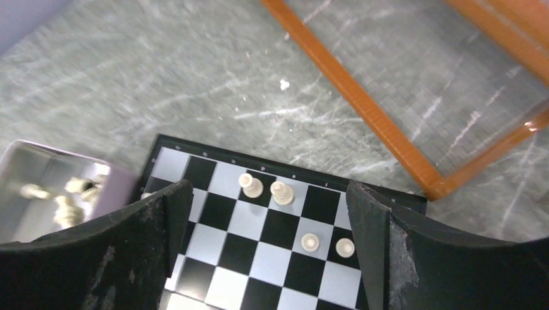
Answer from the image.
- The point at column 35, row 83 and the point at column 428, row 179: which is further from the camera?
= point at column 35, row 83
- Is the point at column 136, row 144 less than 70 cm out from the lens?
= yes
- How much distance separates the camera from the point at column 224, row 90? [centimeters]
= 33.1
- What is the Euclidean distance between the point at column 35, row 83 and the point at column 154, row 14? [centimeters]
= 17.8
